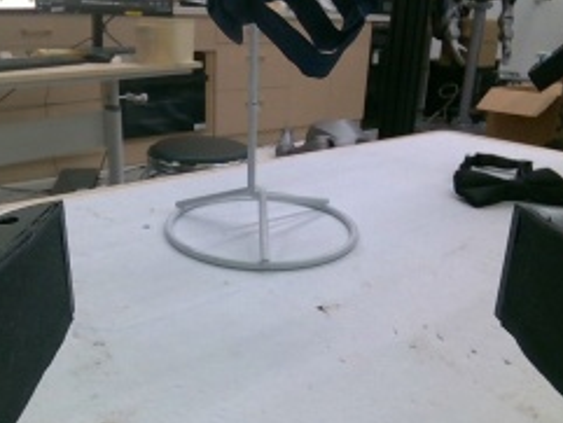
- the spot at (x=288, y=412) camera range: 0.20 metres
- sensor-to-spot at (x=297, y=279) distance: 0.30 metres
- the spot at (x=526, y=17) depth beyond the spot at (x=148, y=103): 1.34 metres
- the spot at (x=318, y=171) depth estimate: 0.52 metres
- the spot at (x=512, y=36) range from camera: 3.80 metres
